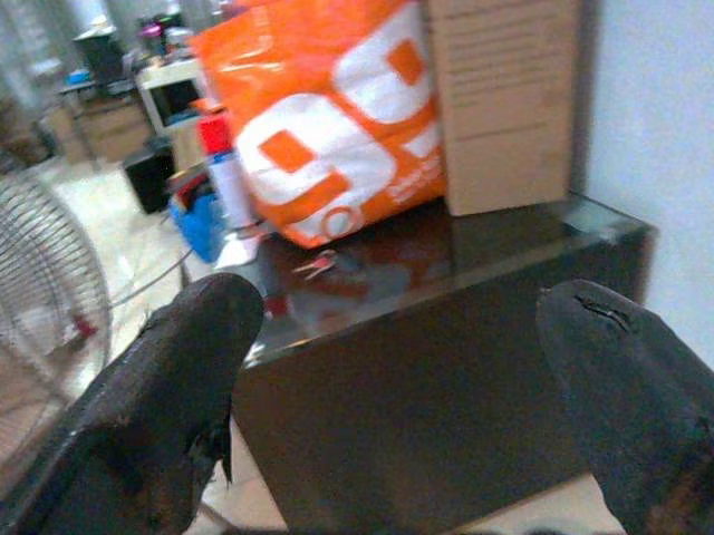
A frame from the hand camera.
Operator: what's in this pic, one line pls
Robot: A blurry gripper view of a dark glossy surface holding a large printed bag and a cardboard box, with a fan off to the left.
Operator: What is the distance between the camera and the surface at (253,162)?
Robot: around 23.4 inches
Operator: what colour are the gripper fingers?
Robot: Black
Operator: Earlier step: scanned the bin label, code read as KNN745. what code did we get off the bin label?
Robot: The bin label code was KNN745.
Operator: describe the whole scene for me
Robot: A dark, shiny-topped piece of furniture stands in a room, with a big orange and white bag and a cardboard box on top, plus what looks like a small set of keys. Two black gripper fingers frame the view, and part of a fan shows on the left. The background is a blurry, cluttered room with a pale floor.
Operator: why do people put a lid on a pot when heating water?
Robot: The lid traps heat and steam, so the water boils faster.
